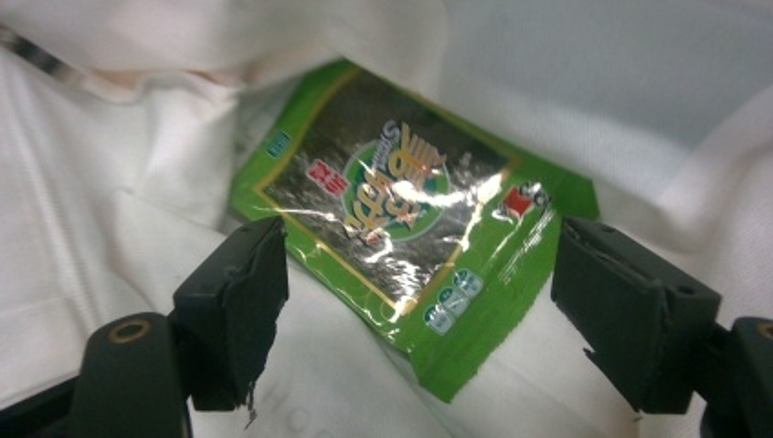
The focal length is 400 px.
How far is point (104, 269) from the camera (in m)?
0.144
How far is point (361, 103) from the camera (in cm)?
19.7
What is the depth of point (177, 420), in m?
0.045
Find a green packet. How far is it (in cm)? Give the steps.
Position in the image: (422, 207)
Edge pixels: (278, 120), (532, 302)
Apparent span = √((532 − 278)² + (302 − 120)²) = 312 px
Real span ≈ 14.8 cm
Depth = focal length × real span ÷ apparent span = 400 × 14.8 ÷ 312 = 19.0 cm
